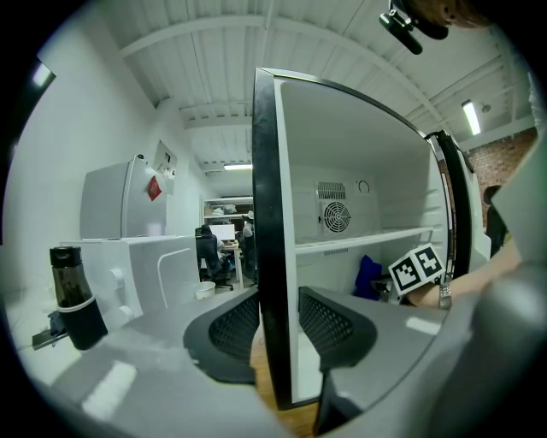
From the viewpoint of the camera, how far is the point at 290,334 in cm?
9.2

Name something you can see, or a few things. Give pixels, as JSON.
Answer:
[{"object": "white beamed ceiling", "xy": [223, 51]}]

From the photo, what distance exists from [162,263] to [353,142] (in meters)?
0.489

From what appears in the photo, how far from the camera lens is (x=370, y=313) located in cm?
4.7

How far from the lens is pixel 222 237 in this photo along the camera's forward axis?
2961 millimetres

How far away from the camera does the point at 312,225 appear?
31.8cm

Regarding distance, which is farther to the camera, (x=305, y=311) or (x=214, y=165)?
(x=214, y=165)

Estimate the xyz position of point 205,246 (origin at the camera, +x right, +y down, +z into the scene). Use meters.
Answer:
(-1.183, 0.391, 1.901)

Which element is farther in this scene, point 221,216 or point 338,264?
point 221,216

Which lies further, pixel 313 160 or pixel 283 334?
pixel 313 160

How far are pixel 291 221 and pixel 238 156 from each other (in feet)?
11.661

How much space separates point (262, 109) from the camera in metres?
0.094

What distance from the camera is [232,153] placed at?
2.864 meters

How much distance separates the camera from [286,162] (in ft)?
0.327

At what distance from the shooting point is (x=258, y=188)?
0.093m

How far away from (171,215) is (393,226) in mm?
2212

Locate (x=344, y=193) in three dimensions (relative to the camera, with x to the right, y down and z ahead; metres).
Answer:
(0.189, -0.083, 0.343)

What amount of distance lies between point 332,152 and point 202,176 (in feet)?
12.234
